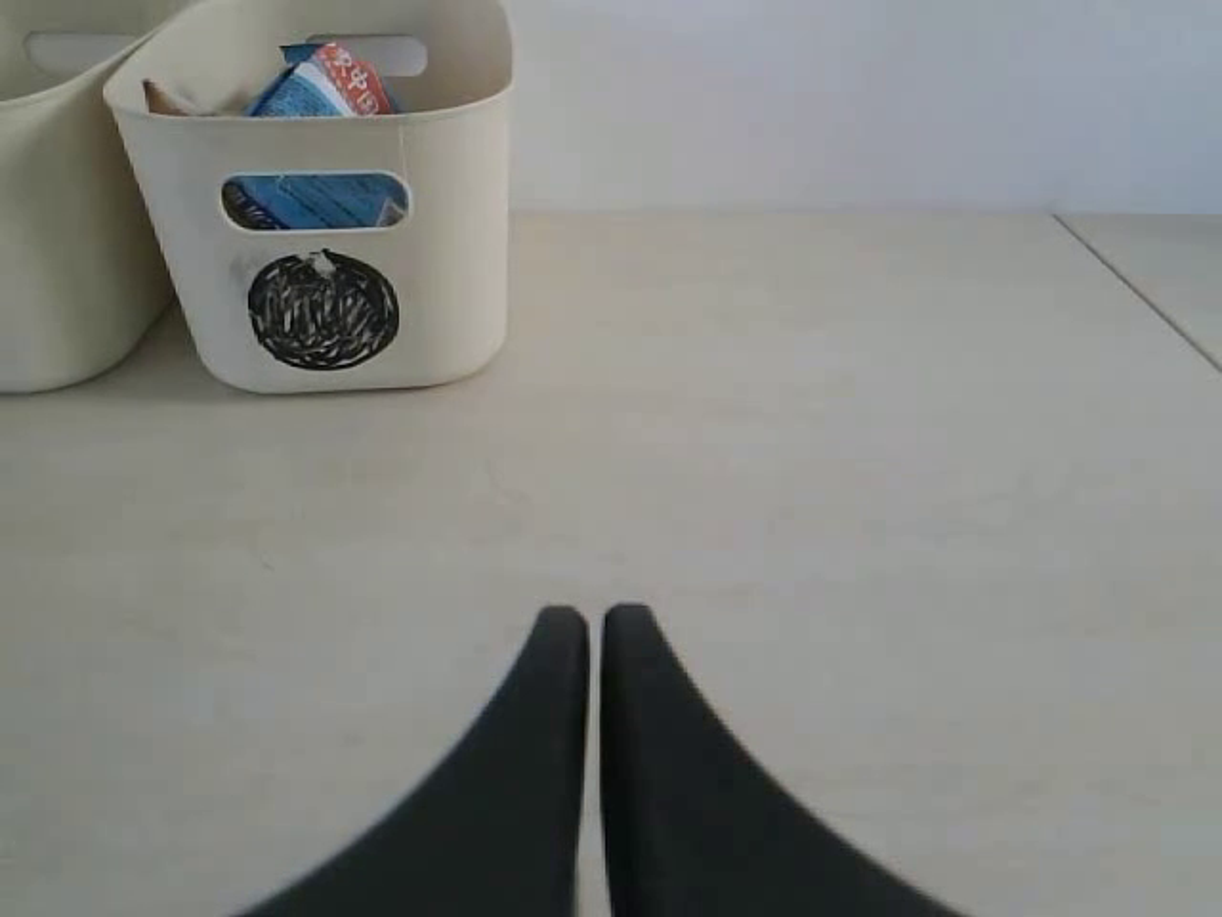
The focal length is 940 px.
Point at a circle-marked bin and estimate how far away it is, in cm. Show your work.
Location: (405, 297)
Endpoints: (146, 196), (506, 196)
Size in the image = 506 - 146 = 360 px
True size ≈ 15.6 cm
Distance from the camera = focal length × true size / size in the image = 940 × 15.6 / 360 = 40.7 cm
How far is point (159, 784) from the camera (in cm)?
29.6
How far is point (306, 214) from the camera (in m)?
0.41
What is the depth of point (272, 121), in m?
0.38
